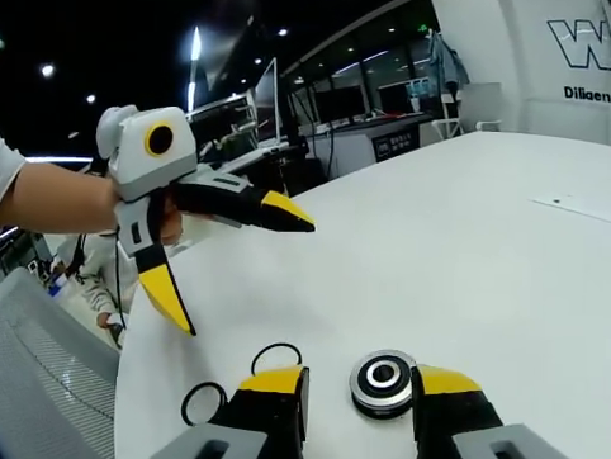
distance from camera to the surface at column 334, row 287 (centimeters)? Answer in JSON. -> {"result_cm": 26.0}
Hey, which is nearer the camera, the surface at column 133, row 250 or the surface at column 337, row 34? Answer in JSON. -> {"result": "surface at column 133, row 250"}
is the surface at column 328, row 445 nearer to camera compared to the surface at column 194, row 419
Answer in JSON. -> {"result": true}
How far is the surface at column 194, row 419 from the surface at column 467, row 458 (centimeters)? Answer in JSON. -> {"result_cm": 19.5}
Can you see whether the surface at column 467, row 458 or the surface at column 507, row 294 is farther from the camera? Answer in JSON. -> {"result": "surface at column 507, row 294"}
